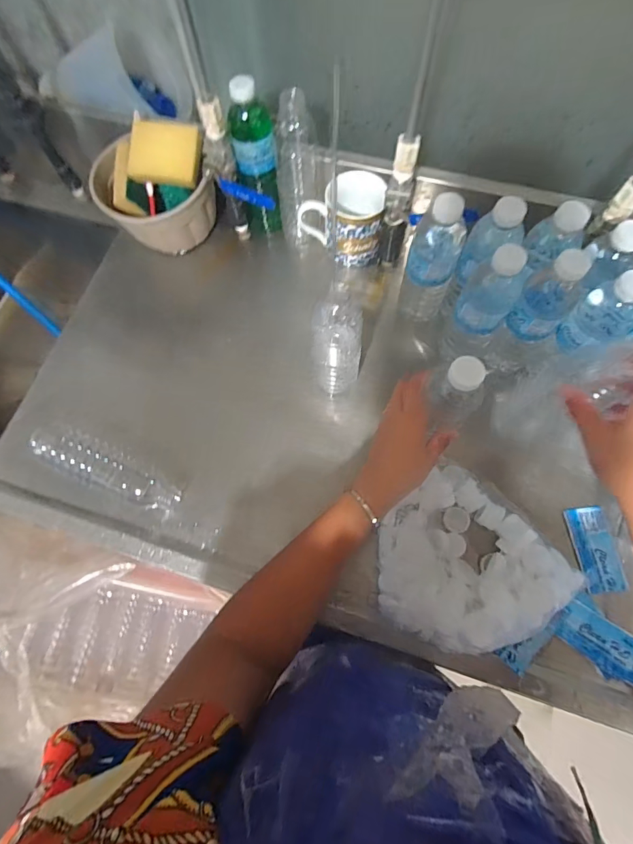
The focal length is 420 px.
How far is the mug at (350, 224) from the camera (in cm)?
61.9
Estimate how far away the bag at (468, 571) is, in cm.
48.4
